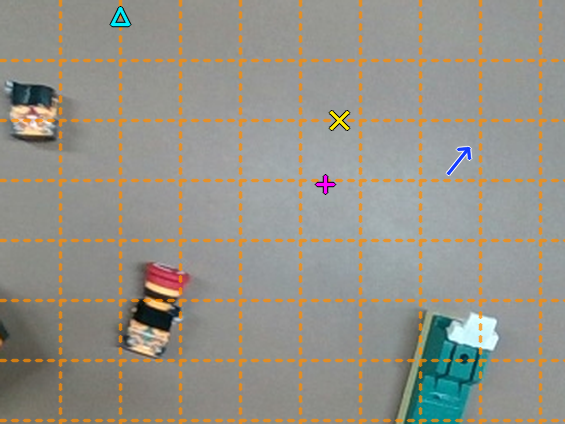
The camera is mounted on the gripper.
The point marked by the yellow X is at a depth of twenty-three inches.
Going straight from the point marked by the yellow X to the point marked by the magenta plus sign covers two inches.
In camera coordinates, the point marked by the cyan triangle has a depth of twenty-one inches.
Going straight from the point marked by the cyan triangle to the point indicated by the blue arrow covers thirteen inches.
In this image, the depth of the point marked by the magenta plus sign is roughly twenty-three inches.
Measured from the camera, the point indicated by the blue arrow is twenty-four inches away.
